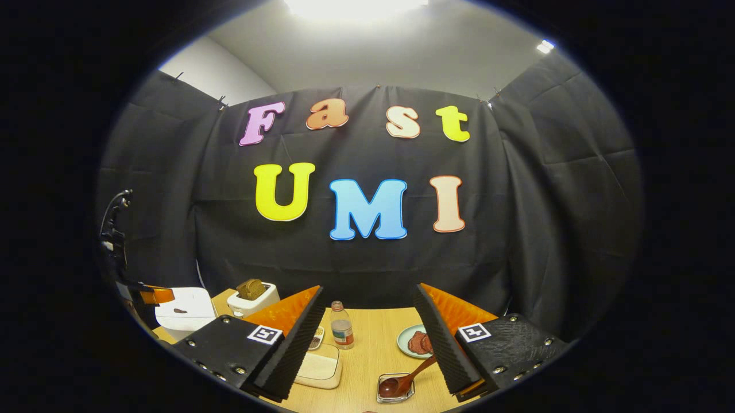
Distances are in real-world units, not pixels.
1. Between the spot at pixel 499,283 and the spot at pixel 490,268, what's the distance? Use a full sentence.
The direct distance between the spot at pixel 499,283 and the spot at pixel 490,268 works out to 11.4 cm.
2. what's the real distance the spot at pixel 485,246 to the spot at pixel 255,295
Use a full sentence.
In the real scene, the spot at pixel 485,246 and the spot at pixel 255,295 are separated by 100.9 cm, point to point.
3. how far away is the spot at pixel 255,295 from the camera in this shot
Use a full sentence.
The spot at pixel 255,295 appears at a camera distance of 48.2 cm.
4. Tell me how far into the scene the spot at pixel 311,121 sits, measured from the camera. Use a full sentence.
The spot at pixel 311,121 is at a depth of 85.3 cm.
5. Estimate depth: the spot at pixel 490,268. Use a full sentence.
The spot at pixel 490,268 appears at a camera distance of 73.9 cm.
6. Work out how far the spot at pixel 485,246 is from the camera's viewpoint. Use a full sentence.
As far as I can tell, the spot at pixel 485,246 is 76.7 cm from the camera.
7. Guess how far the spot at pixel 499,283 is from the lens. Use a full sentence.
The spot at pixel 499,283 is at a depth of 70.5 cm.
8. Distance, the spot at pixel 311,121 to the spot at pixel 305,231? Use a full sentence.
The distance of the spot at pixel 311,121 from the spot at pixel 305,231 is about 65.1 cm.
